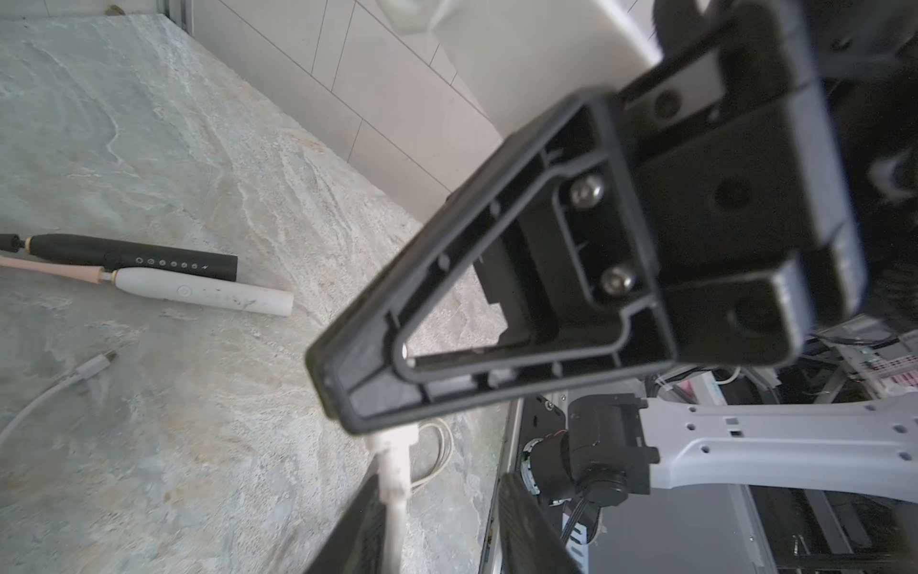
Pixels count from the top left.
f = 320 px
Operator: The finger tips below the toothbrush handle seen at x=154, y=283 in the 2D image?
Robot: Yes.
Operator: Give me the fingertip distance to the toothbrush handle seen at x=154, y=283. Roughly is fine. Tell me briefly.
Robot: Approximately 0.30 m.
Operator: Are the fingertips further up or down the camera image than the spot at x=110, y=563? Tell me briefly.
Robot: In the camera image, the fingertips appear further up.
